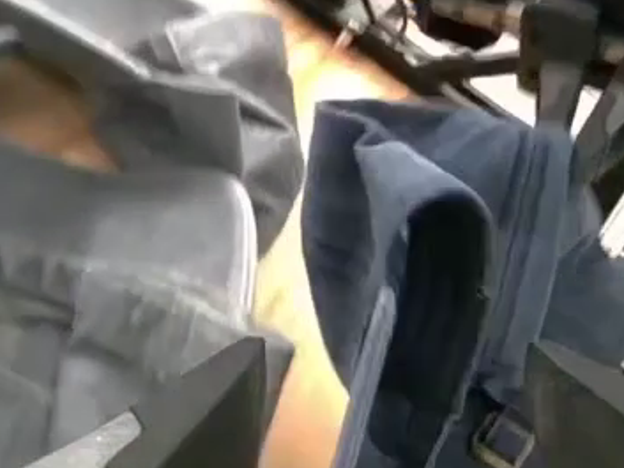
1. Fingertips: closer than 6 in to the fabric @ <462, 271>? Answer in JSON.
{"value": true}
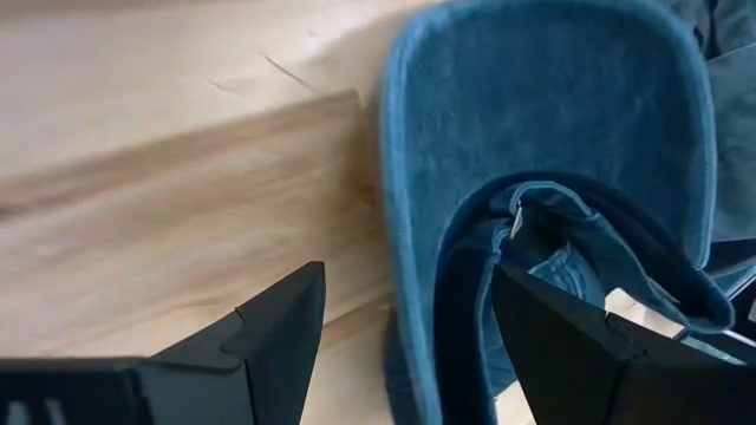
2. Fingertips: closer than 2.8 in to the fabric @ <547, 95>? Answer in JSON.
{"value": false}
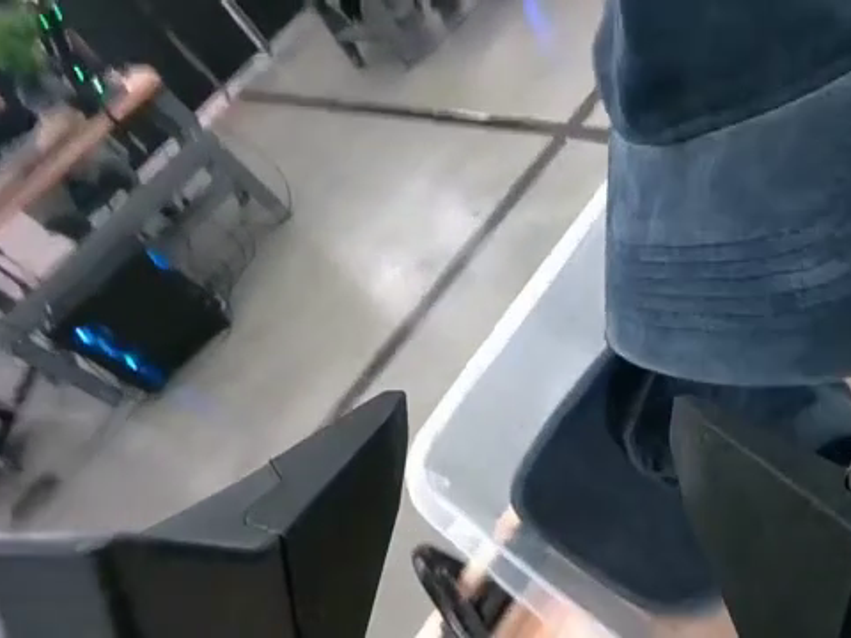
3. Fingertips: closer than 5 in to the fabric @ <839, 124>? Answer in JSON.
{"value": true}
